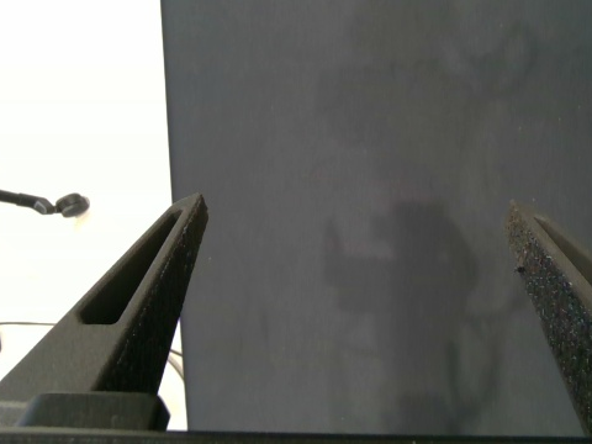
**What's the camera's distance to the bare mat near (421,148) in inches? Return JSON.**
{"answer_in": 13.1}

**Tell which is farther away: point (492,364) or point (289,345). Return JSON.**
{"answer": "point (289,345)"}

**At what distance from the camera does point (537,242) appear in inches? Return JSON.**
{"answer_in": 4.0}

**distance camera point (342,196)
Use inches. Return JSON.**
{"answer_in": 14.0}

